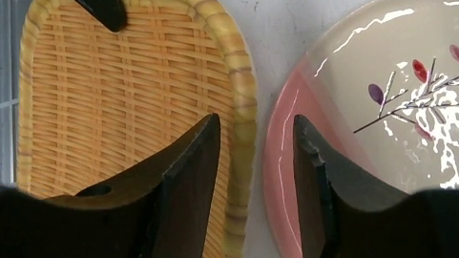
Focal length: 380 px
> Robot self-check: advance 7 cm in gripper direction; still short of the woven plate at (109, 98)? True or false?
False.
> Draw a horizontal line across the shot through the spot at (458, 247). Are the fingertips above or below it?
Above.
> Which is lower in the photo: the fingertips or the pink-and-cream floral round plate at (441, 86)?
The fingertips.
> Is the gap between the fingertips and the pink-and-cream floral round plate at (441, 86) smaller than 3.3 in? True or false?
False.
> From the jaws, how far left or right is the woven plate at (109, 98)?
9.0 cm to the left.
